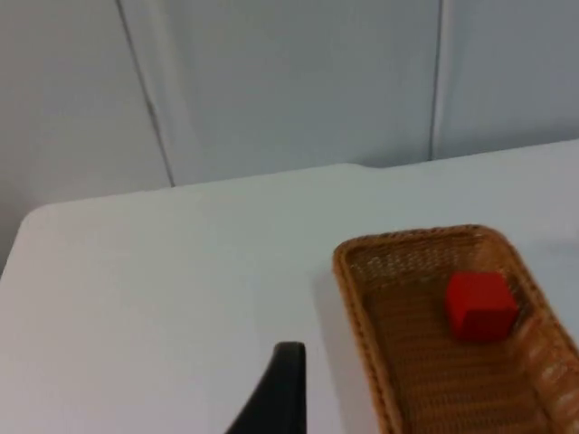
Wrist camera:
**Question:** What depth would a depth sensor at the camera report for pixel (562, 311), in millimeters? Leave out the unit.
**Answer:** 594

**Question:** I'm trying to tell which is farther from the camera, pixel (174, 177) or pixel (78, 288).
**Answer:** pixel (174, 177)

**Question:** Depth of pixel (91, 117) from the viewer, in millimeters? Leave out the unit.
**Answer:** 723

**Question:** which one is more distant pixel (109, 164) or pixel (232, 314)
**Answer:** pixel (109, 164)

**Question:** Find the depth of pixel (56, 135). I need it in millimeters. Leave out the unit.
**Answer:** 733

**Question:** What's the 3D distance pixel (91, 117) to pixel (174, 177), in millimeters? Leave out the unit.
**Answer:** 143

